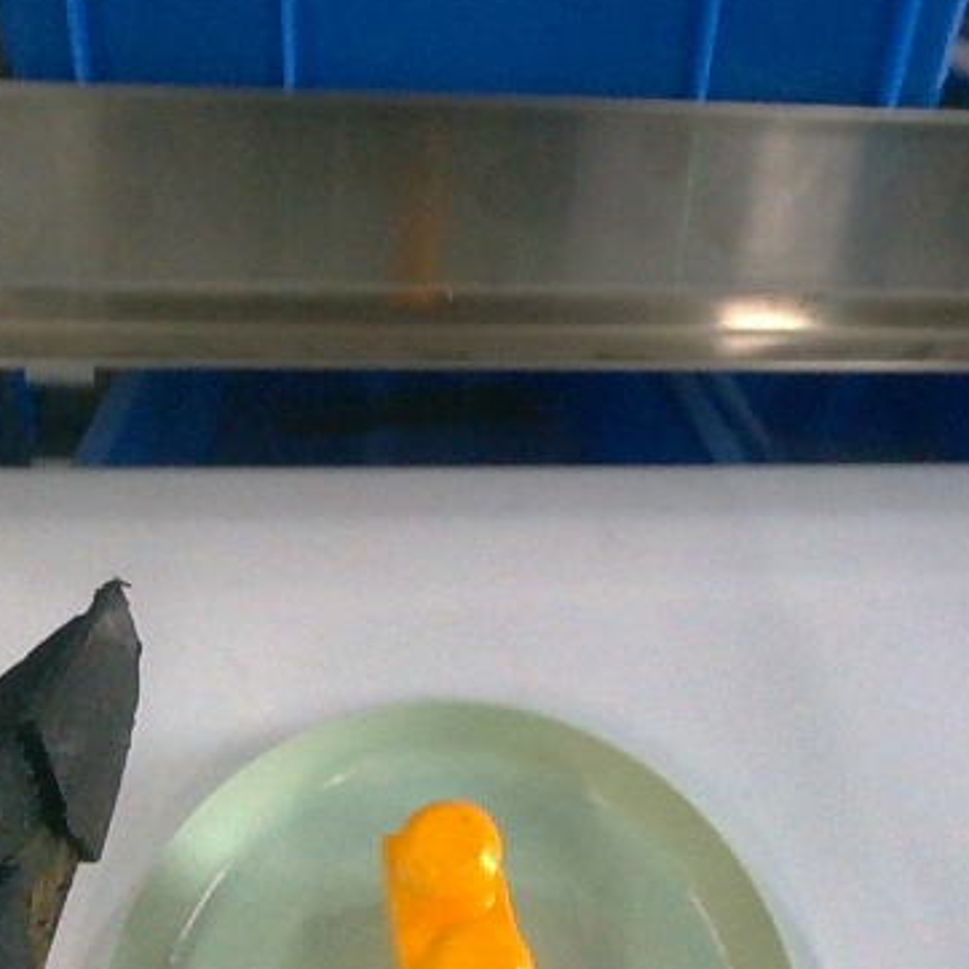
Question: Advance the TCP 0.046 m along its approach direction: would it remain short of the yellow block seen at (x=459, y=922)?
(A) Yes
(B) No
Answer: A

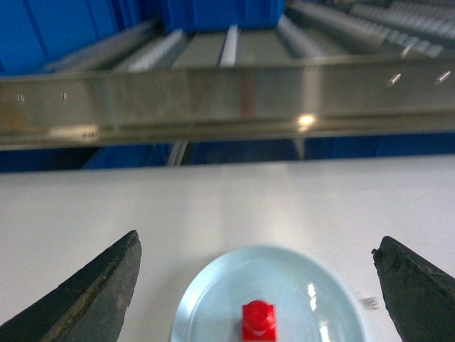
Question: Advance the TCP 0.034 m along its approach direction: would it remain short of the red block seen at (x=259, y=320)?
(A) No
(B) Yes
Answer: B

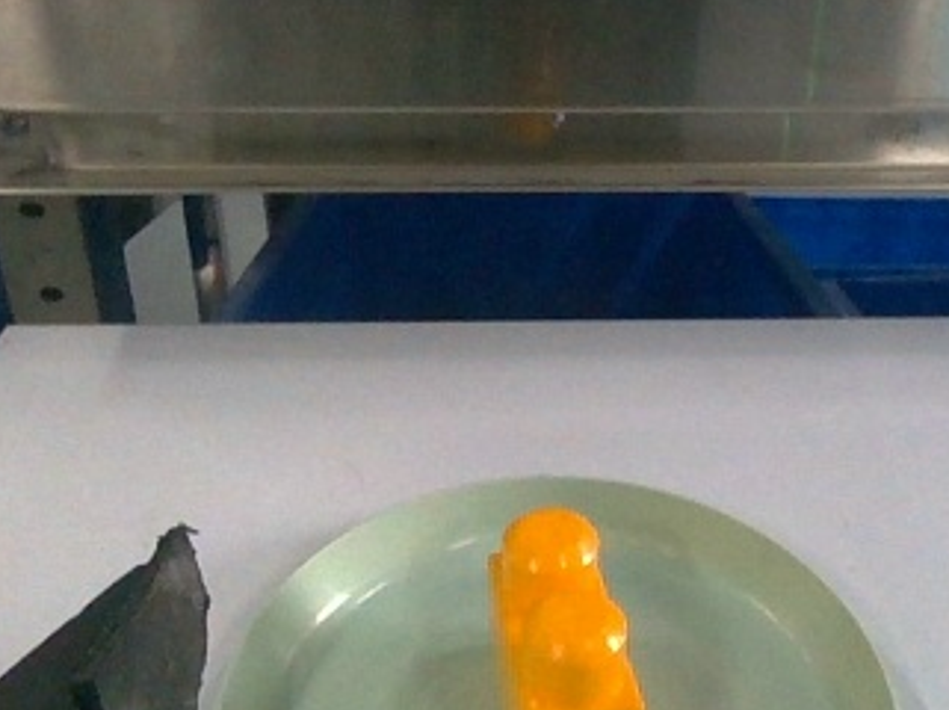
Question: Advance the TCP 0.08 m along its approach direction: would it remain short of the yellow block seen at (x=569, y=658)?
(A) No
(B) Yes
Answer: B

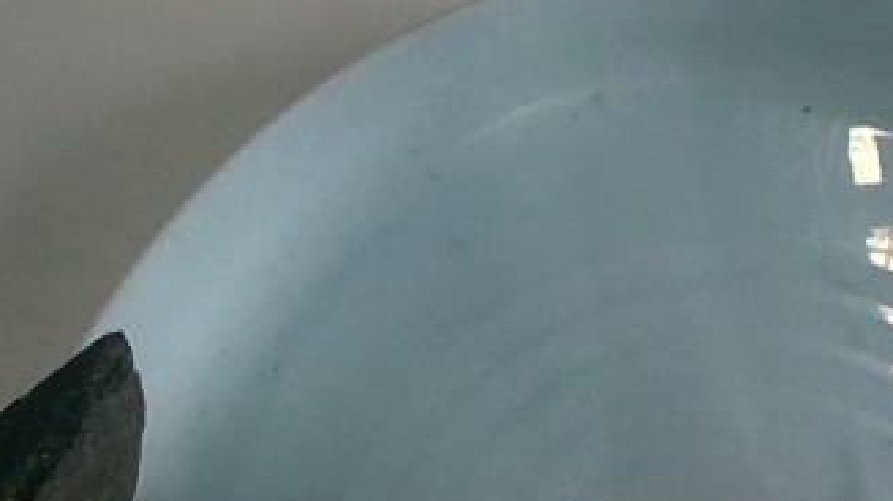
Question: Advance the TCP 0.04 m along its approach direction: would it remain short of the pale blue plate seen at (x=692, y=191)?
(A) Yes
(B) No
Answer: A

